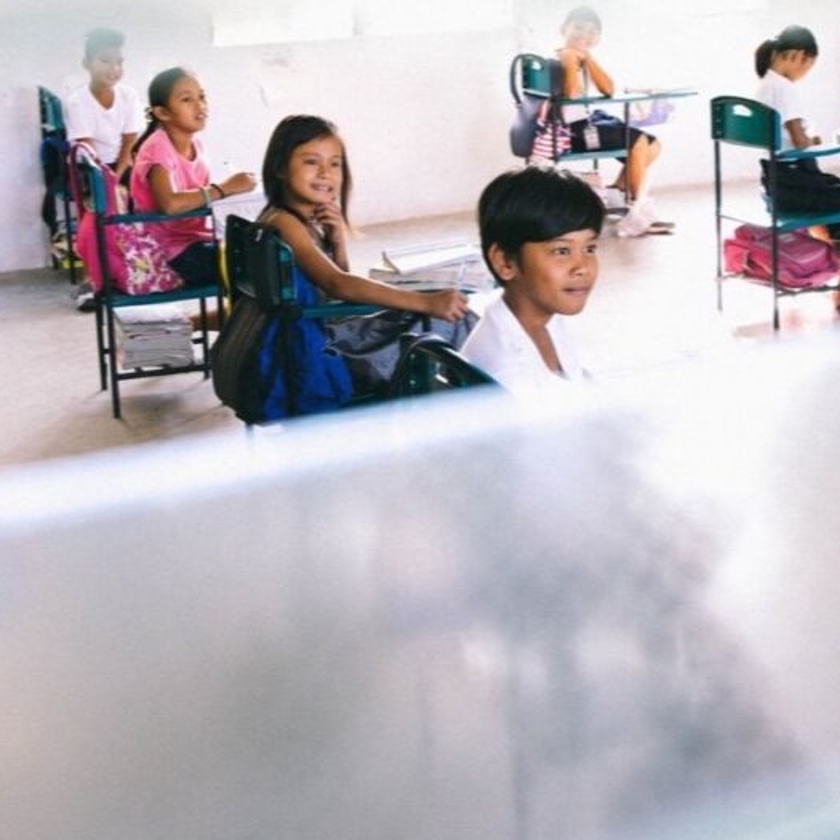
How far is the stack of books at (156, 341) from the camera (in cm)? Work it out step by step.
Edges: (116, 338), (194, 337)
Physical span ≈ 24.8 cm
Apparent span = √((194 - 116)² + (338 - 337)²) = 78 px
Focal length ≈ 1640 px
Depth = focal length × physical span / apparent span = 1640 × 24.8 / 78 = 521.4 cm
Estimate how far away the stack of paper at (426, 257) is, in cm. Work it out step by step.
Edges: (383, 264), (480, 254)
Physical span ≈ 21.7 cm
Apparent span = √((480 - 383)² + (264 - 254)²) = 98 px
Depth = focal length × physical span / apparent span = 1640 × 21.7 / 98 = 363.1 cm
